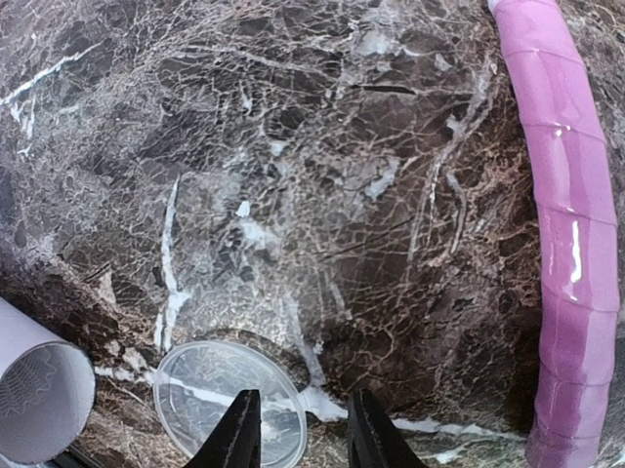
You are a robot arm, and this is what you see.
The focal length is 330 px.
Distance of point <551, 368> from the lens? -> It's about 7.9 cm away.
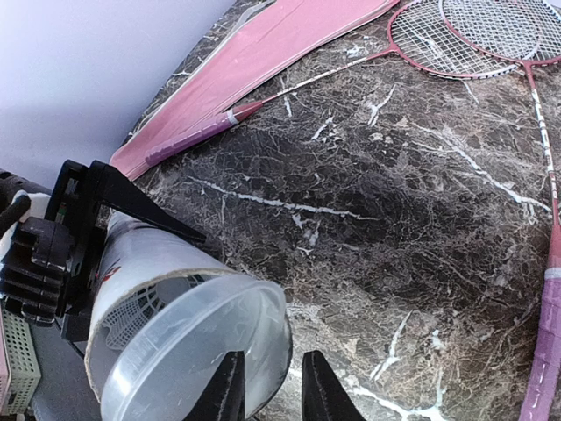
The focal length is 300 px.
Distance of point <127, 189> from the lens? -> It's about 16.4 cm away.
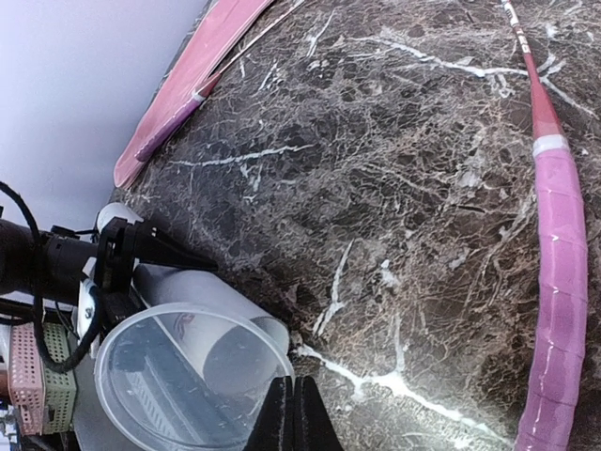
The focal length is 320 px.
Distance of point <70, 352> from the lens? -> It's about 63.7 cm away.
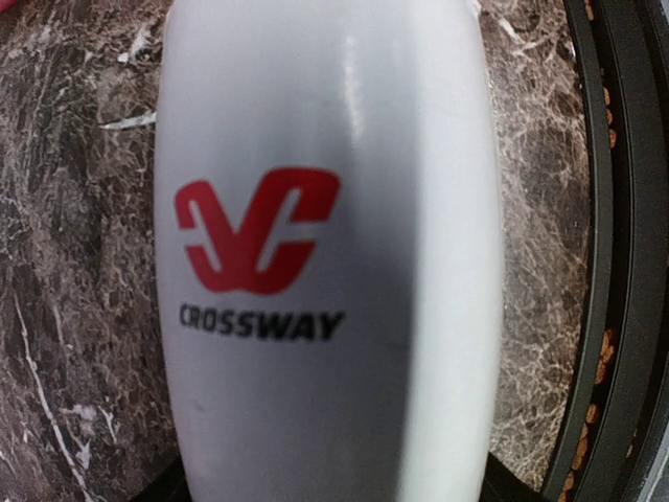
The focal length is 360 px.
Distance of point <245, 169> from the lens? -> It's about 4.8 cm away.
